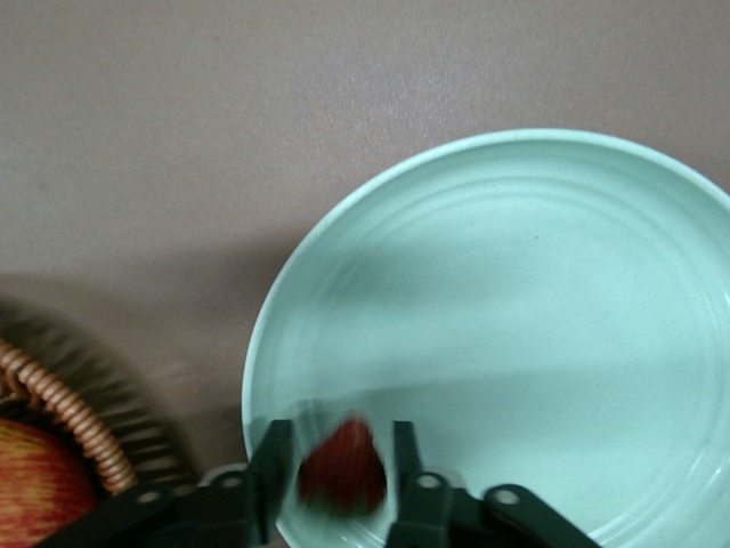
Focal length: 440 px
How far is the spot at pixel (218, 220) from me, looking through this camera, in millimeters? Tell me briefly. Measured from the camera, the spot at pixel (218, 220) is 169 millimeters away.
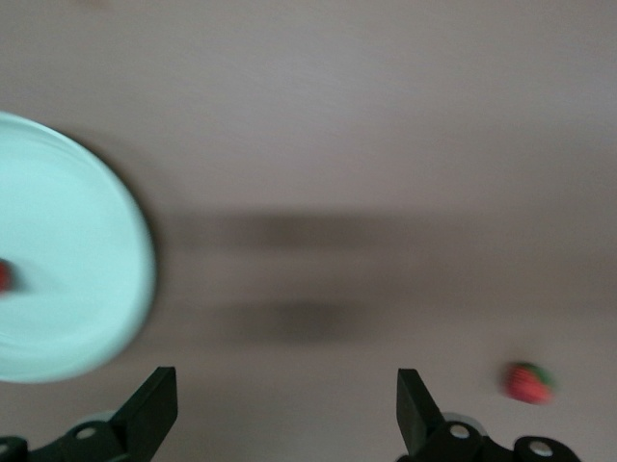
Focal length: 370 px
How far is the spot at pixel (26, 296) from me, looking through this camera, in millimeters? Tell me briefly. Measured from the camera, the spot at pixel (26, 296) is 294 millimeters away.
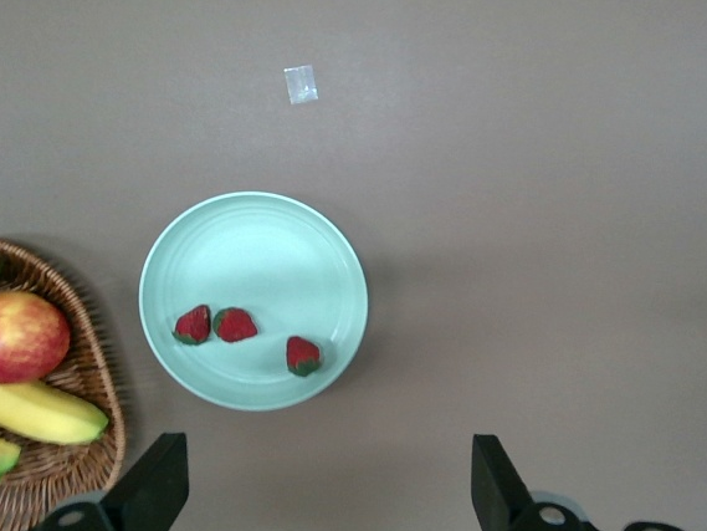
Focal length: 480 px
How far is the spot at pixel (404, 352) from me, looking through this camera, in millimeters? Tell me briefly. Measured from the camera, the spot at pixel (404, 352) is 468 millimeters away.
